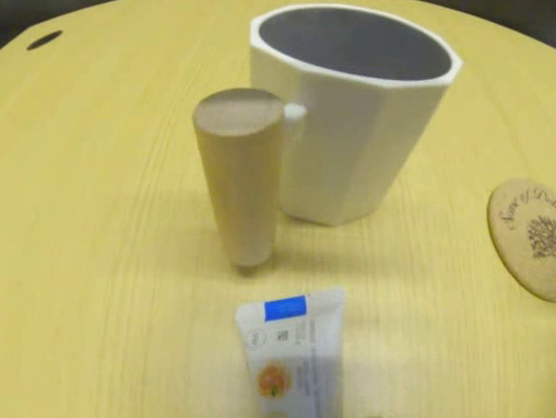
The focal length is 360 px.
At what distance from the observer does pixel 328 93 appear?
0.110m

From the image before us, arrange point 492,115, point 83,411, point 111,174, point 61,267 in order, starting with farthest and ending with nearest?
point 492,115
point 111,174
point 61,267
point 83,411

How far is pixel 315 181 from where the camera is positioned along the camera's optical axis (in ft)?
0.517

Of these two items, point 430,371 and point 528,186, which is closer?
point 430,371

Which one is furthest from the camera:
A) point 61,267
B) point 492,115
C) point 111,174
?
point 492,115

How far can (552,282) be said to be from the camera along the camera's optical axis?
0.566ft

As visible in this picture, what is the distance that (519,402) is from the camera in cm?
13.2

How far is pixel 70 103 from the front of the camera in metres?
0.267

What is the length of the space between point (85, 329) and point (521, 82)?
18.57 inches

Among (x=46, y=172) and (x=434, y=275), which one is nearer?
(x=434, y=275)

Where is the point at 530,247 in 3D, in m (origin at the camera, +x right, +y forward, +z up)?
(0.165, 0.186, -0.019)

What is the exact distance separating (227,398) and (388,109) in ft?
0.504

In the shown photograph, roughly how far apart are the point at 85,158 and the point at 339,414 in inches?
9.61

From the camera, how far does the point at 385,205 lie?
20.0 centimetres

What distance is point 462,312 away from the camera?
0.164 metres

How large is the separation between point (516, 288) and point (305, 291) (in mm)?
131

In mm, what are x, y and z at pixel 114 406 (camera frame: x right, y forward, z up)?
(-85, 134, -105)

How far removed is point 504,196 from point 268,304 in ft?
0.592

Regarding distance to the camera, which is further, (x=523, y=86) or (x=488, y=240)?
(x=523, y=86)

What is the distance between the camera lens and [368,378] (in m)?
0.144

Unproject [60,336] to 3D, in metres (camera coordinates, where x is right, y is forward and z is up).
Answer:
(-0.122, 0.154, -0.070)

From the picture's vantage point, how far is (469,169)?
221mm

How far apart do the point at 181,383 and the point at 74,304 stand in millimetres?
80
